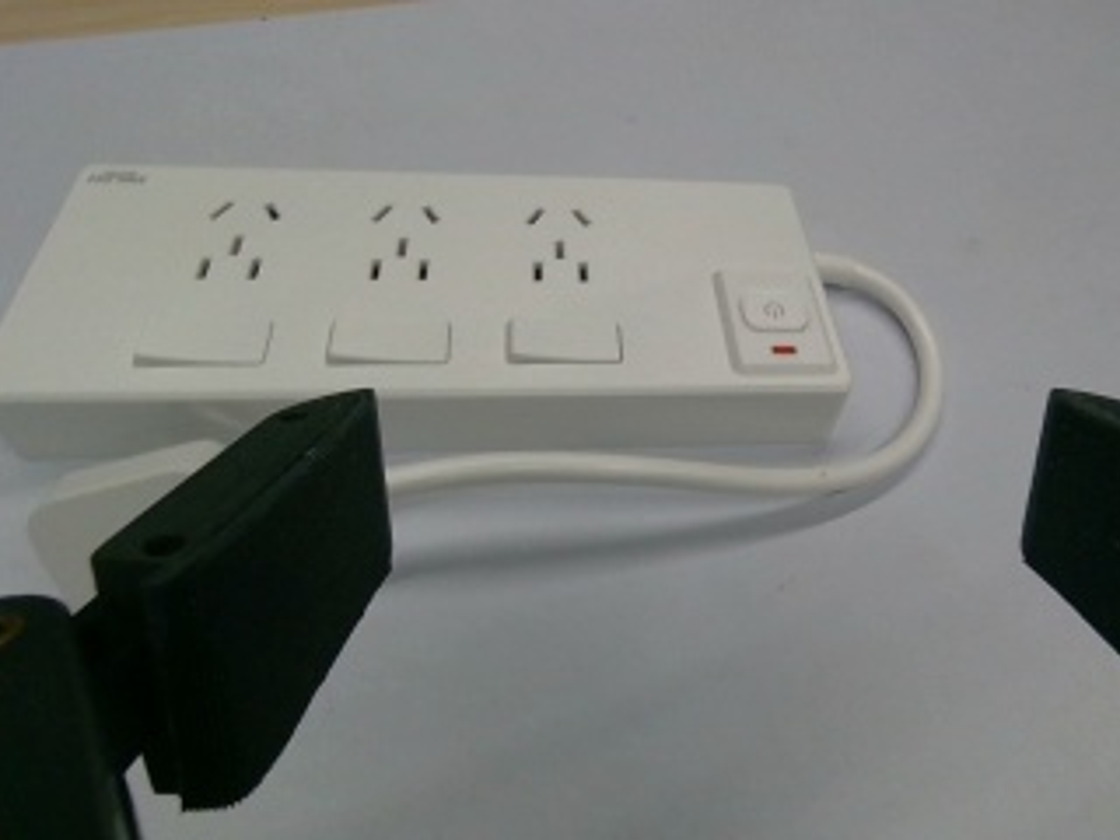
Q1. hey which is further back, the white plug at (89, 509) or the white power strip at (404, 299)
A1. The white power strip, I'd say.

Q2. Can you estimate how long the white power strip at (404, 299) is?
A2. Probably 21.0 cm.

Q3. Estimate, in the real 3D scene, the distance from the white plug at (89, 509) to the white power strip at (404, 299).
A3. About 8.6 cm apart.

